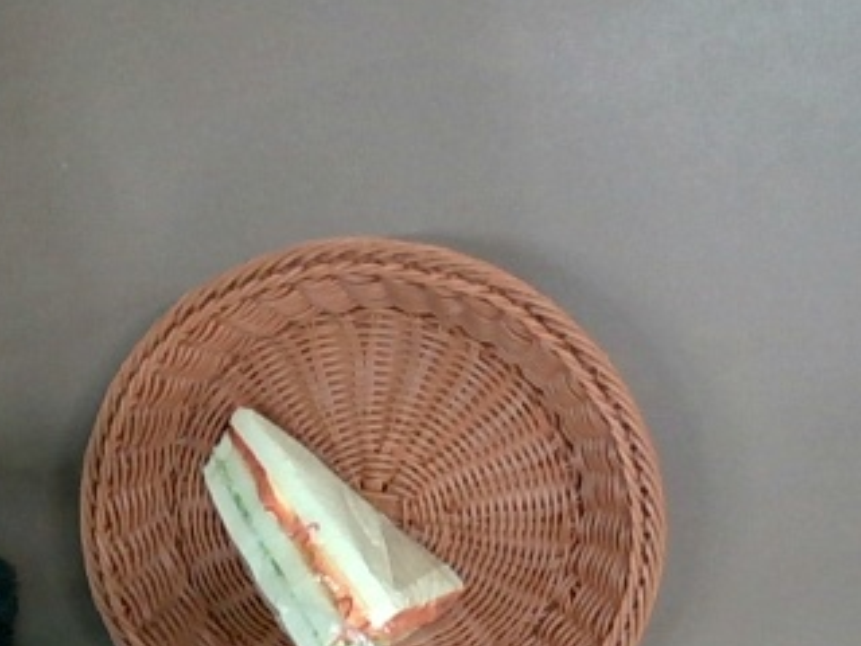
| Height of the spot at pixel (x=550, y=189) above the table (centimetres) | 0.0 |
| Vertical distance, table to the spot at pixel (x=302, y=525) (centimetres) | 8.5 |
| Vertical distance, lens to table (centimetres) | 54.6 |
